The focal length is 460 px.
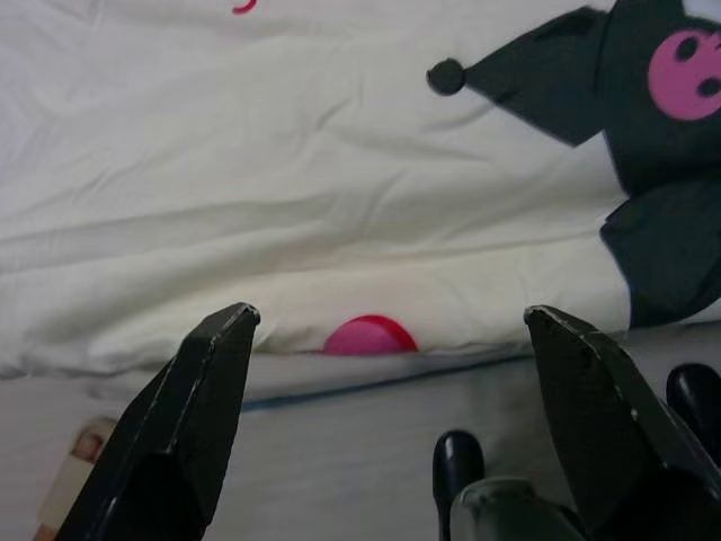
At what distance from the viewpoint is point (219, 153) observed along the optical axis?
0.276 meters

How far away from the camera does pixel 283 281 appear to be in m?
0.282

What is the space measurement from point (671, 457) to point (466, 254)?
0.212 metres

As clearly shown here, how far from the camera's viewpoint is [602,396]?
0.076 meters

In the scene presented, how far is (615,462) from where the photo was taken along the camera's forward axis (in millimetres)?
71

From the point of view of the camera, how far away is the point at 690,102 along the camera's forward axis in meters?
0.248

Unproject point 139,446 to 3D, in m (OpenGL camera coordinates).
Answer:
(-0.032, -0.025, -0.064)

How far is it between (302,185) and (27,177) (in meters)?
0.197

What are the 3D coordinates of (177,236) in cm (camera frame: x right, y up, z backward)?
(-11.5, 2.1, -28.0)

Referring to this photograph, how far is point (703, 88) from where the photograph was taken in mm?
246

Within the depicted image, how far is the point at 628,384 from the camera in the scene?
0.242 feet

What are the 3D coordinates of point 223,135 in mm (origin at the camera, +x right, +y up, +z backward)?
(-86, 82, -277)

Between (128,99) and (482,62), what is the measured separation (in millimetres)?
220

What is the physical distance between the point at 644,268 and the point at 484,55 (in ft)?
0.496

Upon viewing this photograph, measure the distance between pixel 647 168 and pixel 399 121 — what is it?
143 millimetres

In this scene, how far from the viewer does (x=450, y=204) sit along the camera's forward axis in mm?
268

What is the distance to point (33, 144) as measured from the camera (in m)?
0.314

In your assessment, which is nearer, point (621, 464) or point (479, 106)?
point (621, 464)

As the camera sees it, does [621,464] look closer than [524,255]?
Yes

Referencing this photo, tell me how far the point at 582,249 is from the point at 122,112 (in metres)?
0.296
